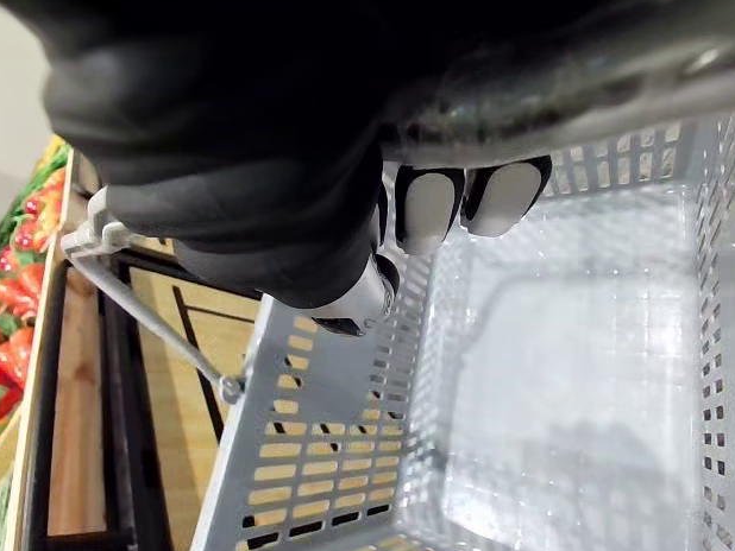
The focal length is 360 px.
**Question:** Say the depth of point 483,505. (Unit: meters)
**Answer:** I'd say 0.28 meters.

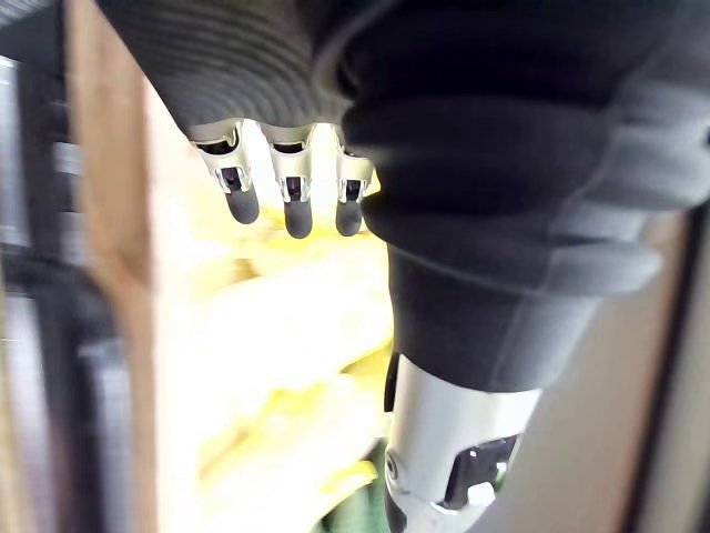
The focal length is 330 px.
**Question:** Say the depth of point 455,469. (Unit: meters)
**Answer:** I'd say 0.08 meters.

